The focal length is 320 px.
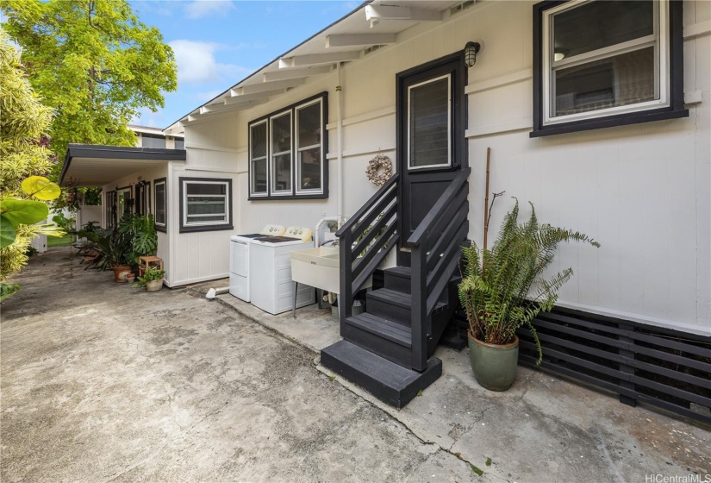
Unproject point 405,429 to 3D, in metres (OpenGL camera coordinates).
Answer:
(0.32, -1.19, -2.03)

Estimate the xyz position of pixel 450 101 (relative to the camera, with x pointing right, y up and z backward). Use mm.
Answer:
(972, 1436, -3262)

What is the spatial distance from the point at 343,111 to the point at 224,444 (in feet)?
12.9

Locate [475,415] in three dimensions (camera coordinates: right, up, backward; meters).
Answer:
(0.80, -1.17, -2.14)

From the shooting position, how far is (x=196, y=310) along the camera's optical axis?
4484 millimetres

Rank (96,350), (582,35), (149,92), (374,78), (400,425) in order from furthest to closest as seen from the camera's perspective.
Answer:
(149,92) → (374,78) → (96,350) → (582,35) → (400,425)

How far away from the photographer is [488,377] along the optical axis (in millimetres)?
2375

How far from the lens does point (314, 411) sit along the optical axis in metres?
2.21

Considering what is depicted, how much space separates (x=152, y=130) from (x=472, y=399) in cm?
1916

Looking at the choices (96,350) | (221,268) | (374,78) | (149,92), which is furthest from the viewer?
(149,92)

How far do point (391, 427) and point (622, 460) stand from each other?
4.16 ft

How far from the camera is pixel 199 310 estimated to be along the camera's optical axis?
14.6ft

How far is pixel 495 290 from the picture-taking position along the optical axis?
7.73 feet

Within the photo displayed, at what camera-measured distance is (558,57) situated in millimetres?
2619

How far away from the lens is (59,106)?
7.03 meters

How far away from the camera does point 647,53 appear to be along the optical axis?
89.0 inches

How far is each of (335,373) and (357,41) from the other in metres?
3.18

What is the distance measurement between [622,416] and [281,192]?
498cm

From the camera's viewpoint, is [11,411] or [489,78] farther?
[489,78]

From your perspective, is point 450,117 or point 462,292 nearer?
point 462,292

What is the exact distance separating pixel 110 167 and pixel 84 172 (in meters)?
1.23

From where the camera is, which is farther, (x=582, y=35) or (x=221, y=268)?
(x=221, y=268)

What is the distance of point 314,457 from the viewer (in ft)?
5.93
